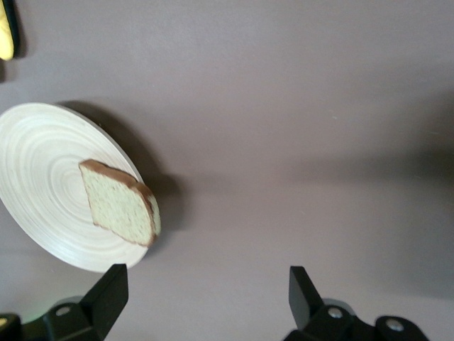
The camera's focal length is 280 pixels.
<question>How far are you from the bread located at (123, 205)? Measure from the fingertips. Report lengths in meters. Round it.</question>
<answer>0.26m</answer>
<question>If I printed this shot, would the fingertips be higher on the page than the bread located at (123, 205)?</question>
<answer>no</answer>
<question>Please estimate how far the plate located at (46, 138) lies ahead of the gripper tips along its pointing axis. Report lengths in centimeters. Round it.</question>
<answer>26cm</answer>
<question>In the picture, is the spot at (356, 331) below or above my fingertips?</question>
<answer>below</answer>
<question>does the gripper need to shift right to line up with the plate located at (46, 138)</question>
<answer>no</answer>
